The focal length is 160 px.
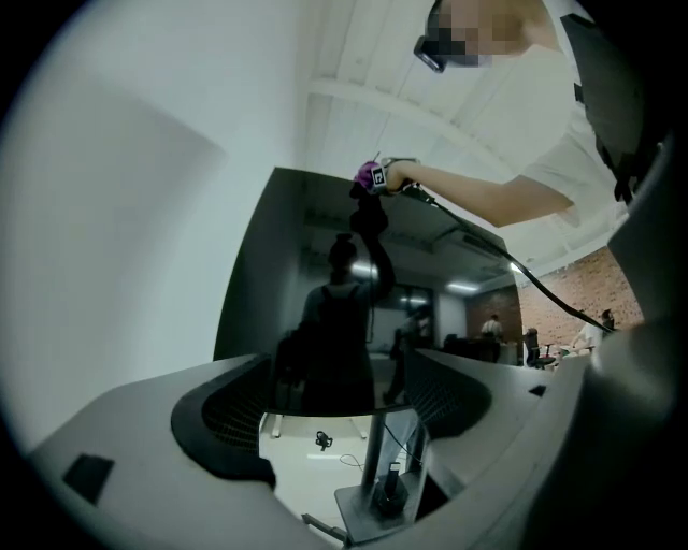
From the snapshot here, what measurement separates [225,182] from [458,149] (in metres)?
2.027

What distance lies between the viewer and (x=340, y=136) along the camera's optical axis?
129.8 centimetres

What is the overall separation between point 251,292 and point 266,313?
5.8 cm

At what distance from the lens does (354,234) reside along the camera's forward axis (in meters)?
0.451

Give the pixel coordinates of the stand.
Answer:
(382, 495)

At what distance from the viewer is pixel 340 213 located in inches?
18.37

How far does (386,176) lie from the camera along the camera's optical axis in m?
0.391

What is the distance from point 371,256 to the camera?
44.1 cm

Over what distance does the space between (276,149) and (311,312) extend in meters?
1.035

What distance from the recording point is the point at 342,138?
130.5 cm

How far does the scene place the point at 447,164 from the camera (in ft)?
4.652

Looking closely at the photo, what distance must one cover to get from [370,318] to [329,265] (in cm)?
16.2

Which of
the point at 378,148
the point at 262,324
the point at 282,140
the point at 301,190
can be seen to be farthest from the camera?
the point at 378,148

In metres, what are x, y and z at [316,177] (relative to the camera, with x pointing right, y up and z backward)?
(-0.092, 0.334, -0.503)

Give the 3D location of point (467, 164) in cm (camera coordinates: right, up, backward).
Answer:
(138.3, 124.2, -135.2)

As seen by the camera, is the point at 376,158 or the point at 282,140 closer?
the point at 282,140

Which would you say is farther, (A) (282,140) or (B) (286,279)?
(A) (282,140)

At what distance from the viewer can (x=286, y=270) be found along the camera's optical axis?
368 millimetres
